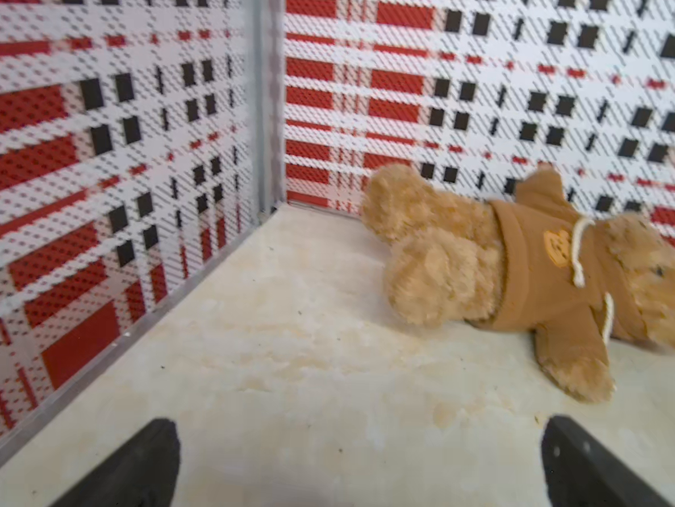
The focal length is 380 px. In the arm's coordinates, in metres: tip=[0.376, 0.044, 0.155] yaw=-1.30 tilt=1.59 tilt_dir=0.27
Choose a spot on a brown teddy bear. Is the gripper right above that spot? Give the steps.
Brown teddy bear: pixel (520, 265)
Going straight down, the gripper lands: below the picture
Offset right in the picture ≈ 0.142 m
Offset up in the picture ≈ 0.209 m
Picture right, in the arm's axes = (cos(yaw), sin(yaw)) = (cos(-1.30), sin(-1.30)) = (0.267, -0.964)
Picture up, in the arm's axes = (-sin(yaw), cos(yaw)) = (0.964, 0.267)
Move = offset right × picture right + offset up × picture up = 0.142 × (0.267, -0.964) + 0.209 × (0.964, 0.267) = (0.239, -0.081) m
New position = tip + move = (0.376, 0.044) + (0.239, -0.081) = (0.615, -0.037) m
Length of the move = √(0.239² + (-0.081)²) = 0.252 m
Lined up (within 0.02 m)? 0.252 ≥ 0.02, so no
